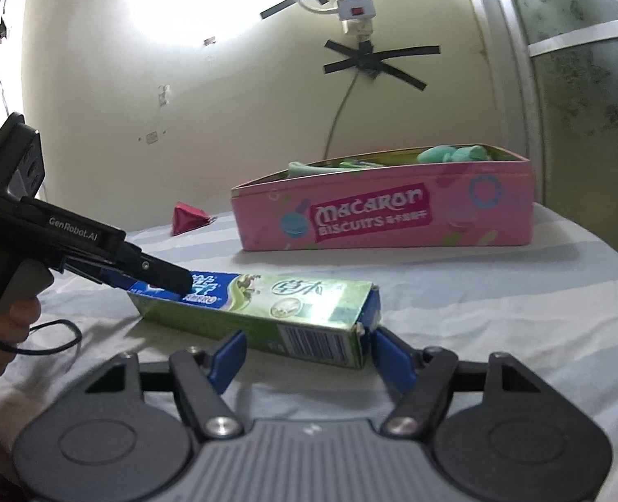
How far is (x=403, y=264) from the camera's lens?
235 millimetres

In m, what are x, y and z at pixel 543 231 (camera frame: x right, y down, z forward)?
(0.227, -0.022, 0.230)

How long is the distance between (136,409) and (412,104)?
624 mm

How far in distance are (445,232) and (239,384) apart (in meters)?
0.20

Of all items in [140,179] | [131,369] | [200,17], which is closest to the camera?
[131,369]

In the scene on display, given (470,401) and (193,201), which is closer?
(470,401)

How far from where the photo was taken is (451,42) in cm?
46.1

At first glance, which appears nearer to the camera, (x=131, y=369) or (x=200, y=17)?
(x=131, y=369)

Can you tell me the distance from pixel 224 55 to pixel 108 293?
0.53m

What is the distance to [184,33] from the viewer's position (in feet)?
1.72

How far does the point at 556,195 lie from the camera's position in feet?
1.37

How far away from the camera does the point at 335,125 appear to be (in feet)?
1.87

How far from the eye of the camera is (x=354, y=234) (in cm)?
27.8

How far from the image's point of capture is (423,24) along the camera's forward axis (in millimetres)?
458

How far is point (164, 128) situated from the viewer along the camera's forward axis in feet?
2.03

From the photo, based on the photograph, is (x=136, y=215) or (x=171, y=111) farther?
(x=136, y=215)

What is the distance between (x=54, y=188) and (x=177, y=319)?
0.96m

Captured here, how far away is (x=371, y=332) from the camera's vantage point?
136mm

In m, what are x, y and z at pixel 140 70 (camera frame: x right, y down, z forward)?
(-0.411, -0.448, 0.567)

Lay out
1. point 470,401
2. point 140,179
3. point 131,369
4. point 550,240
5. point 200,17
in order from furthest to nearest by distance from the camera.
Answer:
1. point 140,179
2. point 200,17
3. point 550,240
4. point 470,401
5. point 131,369

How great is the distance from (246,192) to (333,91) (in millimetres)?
365

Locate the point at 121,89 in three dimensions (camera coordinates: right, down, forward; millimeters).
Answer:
(-479, -421, 590)

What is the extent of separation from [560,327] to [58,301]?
54.8 centimetres
